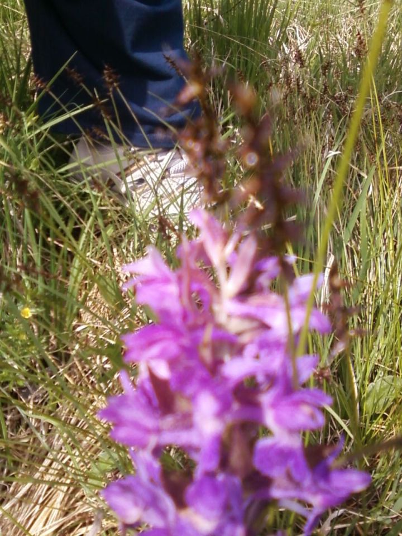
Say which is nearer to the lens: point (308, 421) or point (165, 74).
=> Point (308, 421)
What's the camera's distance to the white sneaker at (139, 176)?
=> 5.1 feet
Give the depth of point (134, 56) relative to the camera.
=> 5.2 feet
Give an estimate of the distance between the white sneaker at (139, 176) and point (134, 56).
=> 0.7 feet
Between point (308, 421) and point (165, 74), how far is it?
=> 3.1 feet
